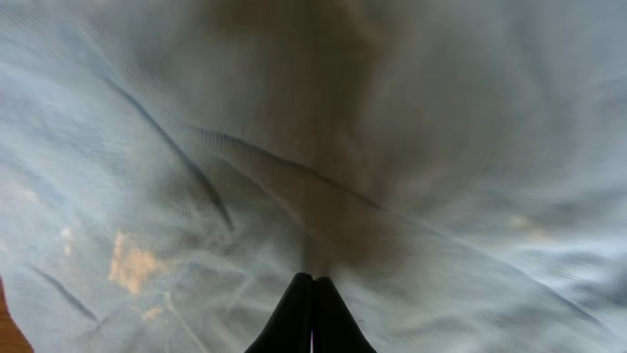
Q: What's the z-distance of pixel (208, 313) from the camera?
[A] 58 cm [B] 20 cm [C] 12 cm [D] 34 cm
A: [C] 12 cm
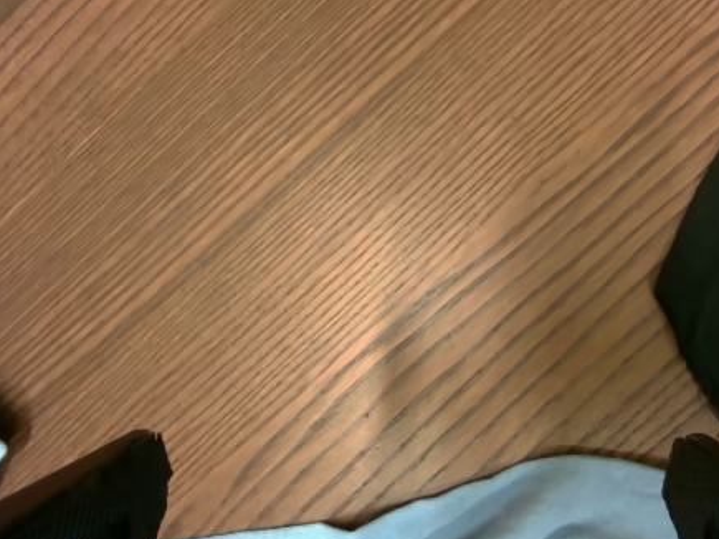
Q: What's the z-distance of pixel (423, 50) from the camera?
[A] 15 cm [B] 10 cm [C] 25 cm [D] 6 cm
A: [C] 25 cm
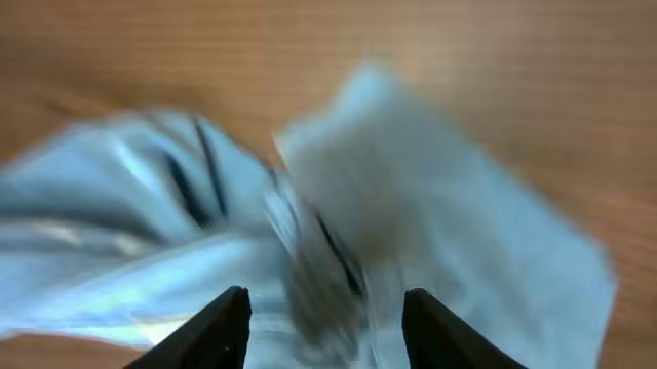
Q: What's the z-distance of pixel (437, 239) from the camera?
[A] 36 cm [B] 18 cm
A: [B] 18 cm
